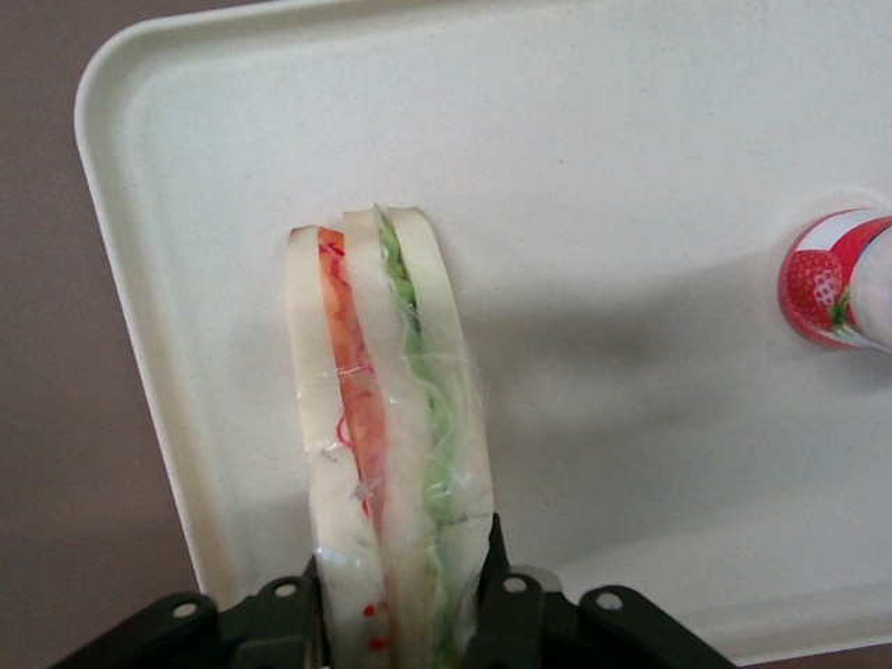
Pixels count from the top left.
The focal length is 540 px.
The separation between the fingertips and the white sandwich seen at [389, 459] measures 45 mm.
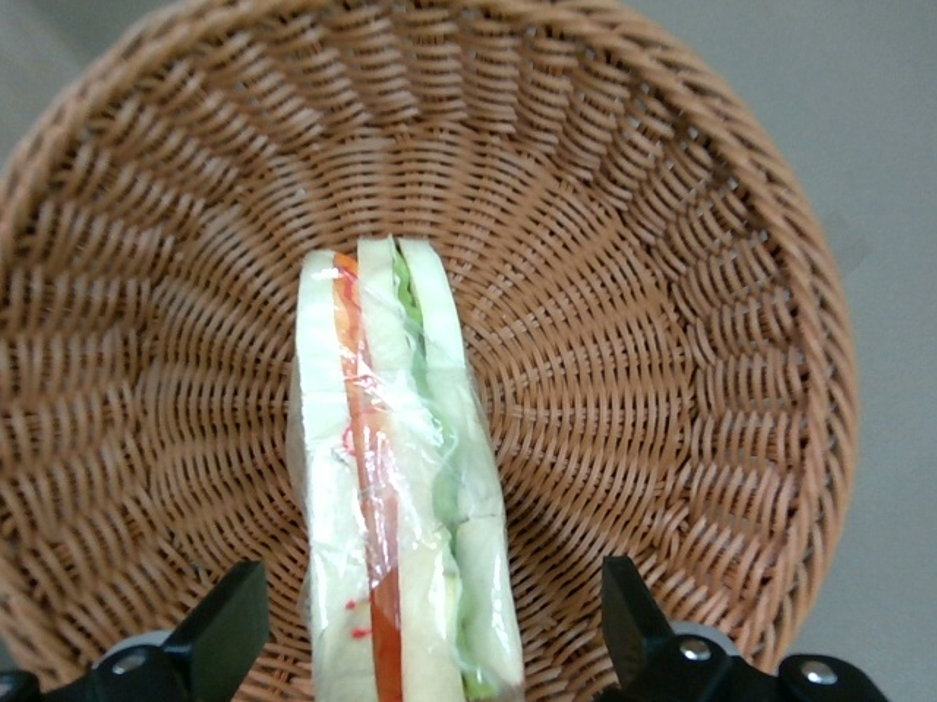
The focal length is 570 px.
The separation between the fingertips and the basket seen at [659, 293] measures 130 mm.
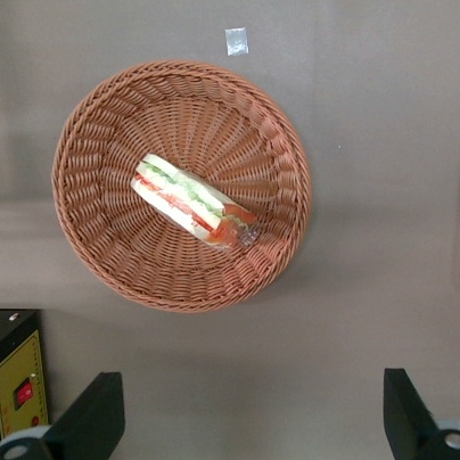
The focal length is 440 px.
The separation between the fingertips and the sandwich measures 315 mm.
